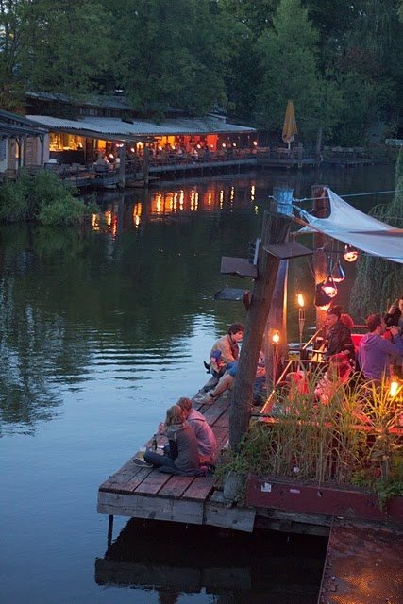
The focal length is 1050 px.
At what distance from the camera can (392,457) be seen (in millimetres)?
10328

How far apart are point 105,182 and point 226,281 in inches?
888

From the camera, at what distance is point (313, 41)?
256 feet

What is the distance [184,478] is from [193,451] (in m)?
0.30

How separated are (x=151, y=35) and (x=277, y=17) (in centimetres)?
1915

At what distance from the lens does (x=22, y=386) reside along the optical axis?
1725 cm

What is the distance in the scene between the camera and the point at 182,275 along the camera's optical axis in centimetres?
2939

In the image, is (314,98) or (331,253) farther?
(314,98)

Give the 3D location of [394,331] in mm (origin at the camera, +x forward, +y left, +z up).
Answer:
(15156, -2772, -428)

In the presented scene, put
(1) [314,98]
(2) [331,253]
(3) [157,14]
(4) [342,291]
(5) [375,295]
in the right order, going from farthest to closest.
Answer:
1. (1) [314,98]
2. (3) [157,14]
3. (4) [342,291]
4. (5) [375,295]
5. (2) [331,253]

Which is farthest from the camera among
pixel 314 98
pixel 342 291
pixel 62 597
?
pixel 314 98

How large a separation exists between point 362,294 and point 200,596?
42.2ft

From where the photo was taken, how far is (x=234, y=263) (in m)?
10.9

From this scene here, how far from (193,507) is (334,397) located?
1803 millimetres

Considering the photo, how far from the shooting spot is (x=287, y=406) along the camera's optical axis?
10.7m

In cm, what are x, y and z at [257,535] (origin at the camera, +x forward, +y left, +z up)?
(1135, -60, -252)

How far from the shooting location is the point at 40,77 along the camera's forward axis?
5094 cm

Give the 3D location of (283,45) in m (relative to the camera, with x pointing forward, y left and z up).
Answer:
(75.56, -5.89, 18.40)

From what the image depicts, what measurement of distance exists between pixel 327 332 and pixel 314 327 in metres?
7.51

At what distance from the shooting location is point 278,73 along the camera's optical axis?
245 ft

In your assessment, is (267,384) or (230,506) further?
(267,384)

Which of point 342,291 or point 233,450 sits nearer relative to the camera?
point 233,450

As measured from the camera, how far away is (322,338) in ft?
52.4
